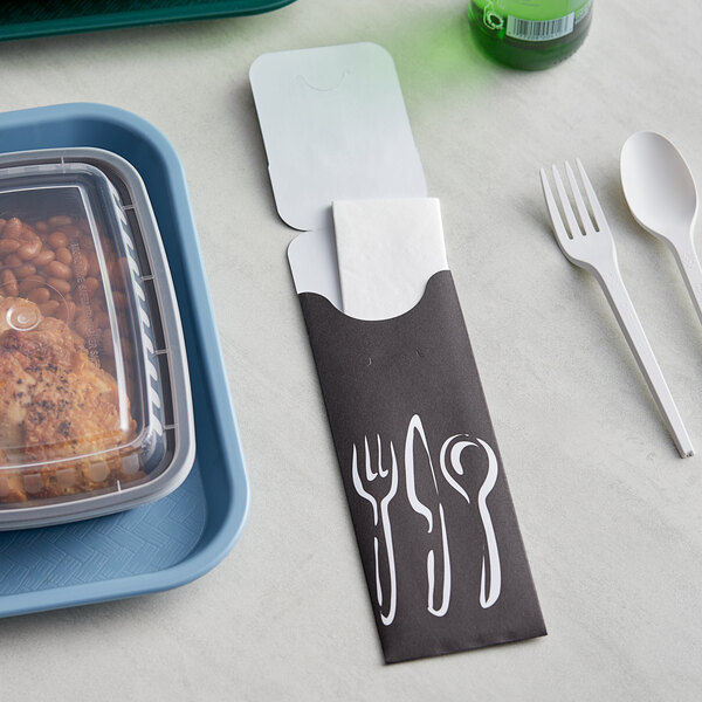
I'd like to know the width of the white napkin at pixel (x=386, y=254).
about 0.051 m
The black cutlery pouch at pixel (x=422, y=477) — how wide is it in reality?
about 0.065 m
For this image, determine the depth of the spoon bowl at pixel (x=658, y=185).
about 0.627 m
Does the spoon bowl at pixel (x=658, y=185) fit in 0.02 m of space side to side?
nope
